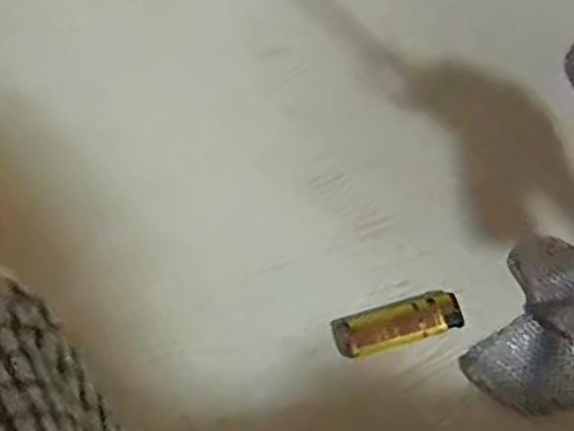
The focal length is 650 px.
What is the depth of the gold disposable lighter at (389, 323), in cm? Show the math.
Endpoints: (335, 342), (460, 306)
Actual size ≈ 8.6 cm
Size in the image = √((460 - 335)² + (342 - 306)²) = 130 px
Depth = focal length × actual size / size in the image = 650 × 8.6 / 130 = 43.0 cm
